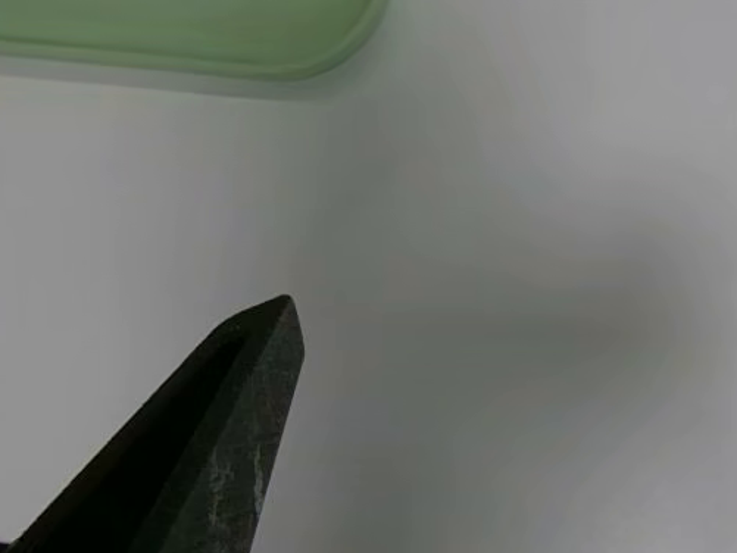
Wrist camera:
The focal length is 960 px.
Operator: What's the depth to point x=396, y=453 in cm? Tell me briefly.
Robot: I'd say 27.8 centimetres.
Operator: Depth estimate for point x=528, y=175, please. Answer in cm. Tell me briefly.
Robot: Around 28.0 centimetres.
Operator: What distance separates point x=500, y=244 from the camera in cm? Tell me briefly.
Robot: Somewhere near 27.9 centimetres.
